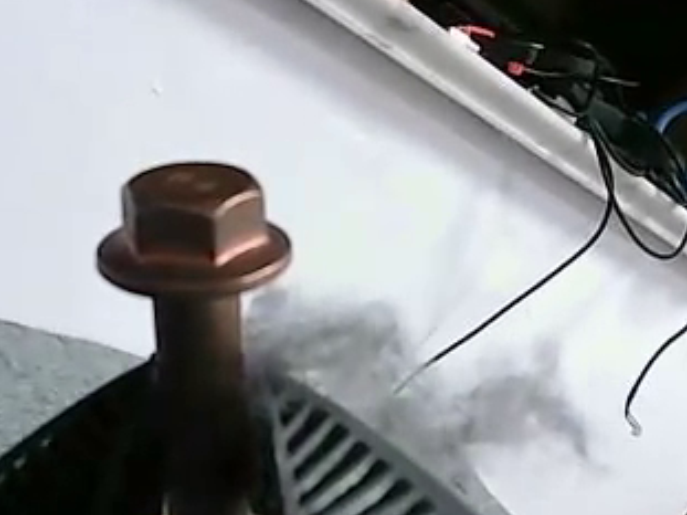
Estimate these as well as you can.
1. Depth ordering question: the surface at 347,458 in front of the surface at 328,204 relative to the camera? (Y/N)
Y
2. Depth ordering question: the surface at 542,144 in front of the copper-coloured bolt located at 195,250 relative to the camera? (Y/N)
N
3. Depth ordering question: the surface at 548,248 in front of the surface at 71,96 relative to the camera? (Y/N)
N
4. Depth ordering question: the surface at 58,118 in front of the surface at 531,308 relative to the camera? (Y/N)
Y
5. Calculate the distance from the surface at 71,96 to the surface at 347,458.
Approx. 0.404 meters
6. How far are the surface at 542,144 and the copper-coloured bolt located at 195,250 from each other?
Approx. 0.583 meters
